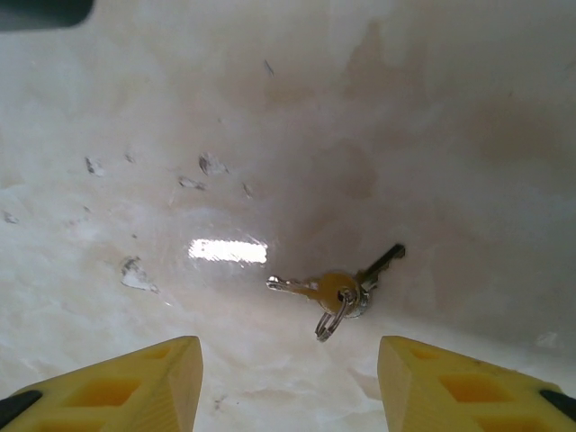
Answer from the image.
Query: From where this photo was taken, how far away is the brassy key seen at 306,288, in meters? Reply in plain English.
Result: In camera coordinates, the brassy key seen at 306,288 has a depth of 0.113 m.
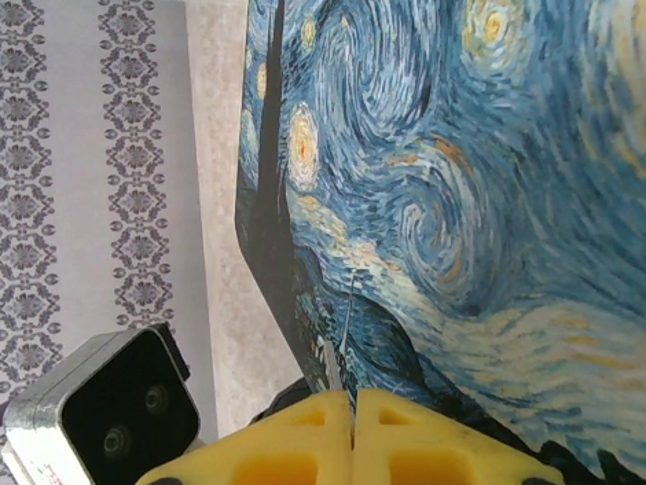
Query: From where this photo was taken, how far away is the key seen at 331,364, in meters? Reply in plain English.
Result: In camera coordinates, the key seen at 331,364 has a depth of 0.135 m.
